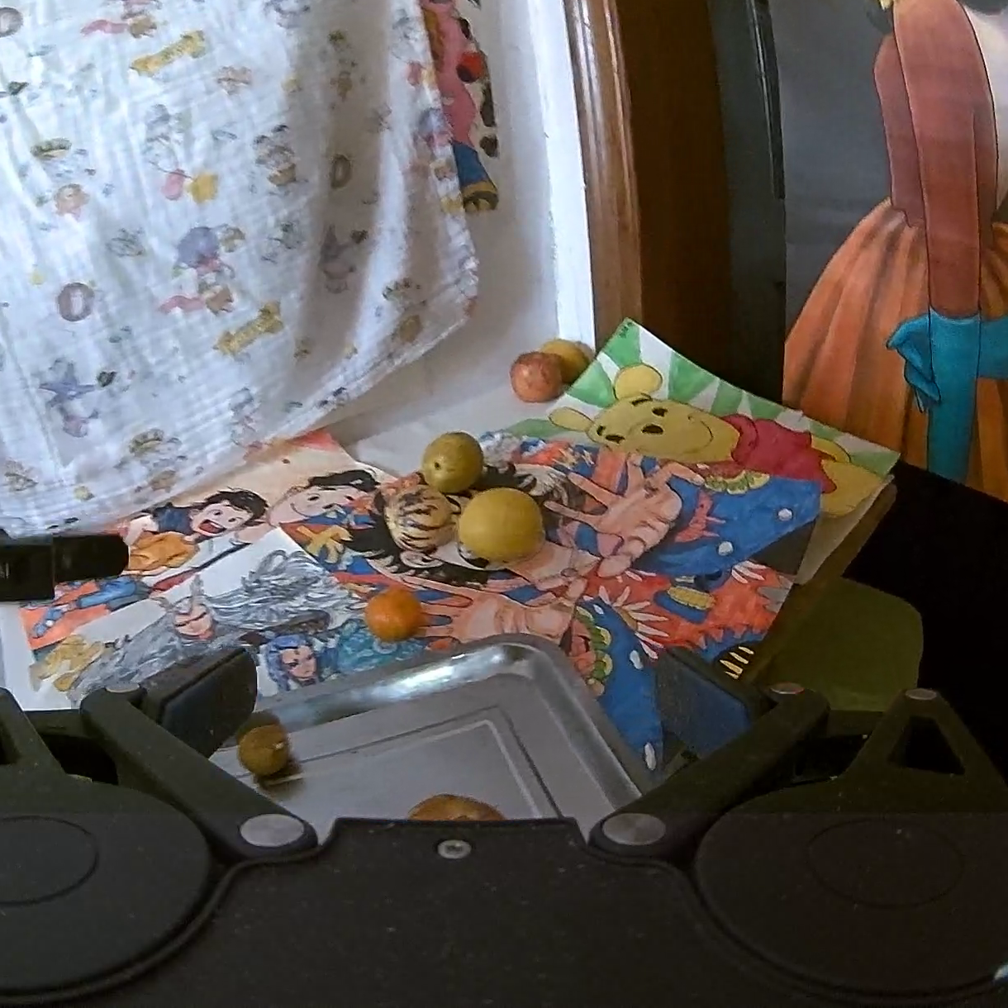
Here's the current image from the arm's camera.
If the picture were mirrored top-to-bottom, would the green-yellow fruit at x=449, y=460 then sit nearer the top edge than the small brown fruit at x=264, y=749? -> no
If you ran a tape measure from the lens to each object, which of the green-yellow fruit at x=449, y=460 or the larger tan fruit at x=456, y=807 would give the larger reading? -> the green-yellow fruit
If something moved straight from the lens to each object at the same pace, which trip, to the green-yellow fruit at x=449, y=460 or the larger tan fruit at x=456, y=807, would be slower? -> the green-yellow fruit
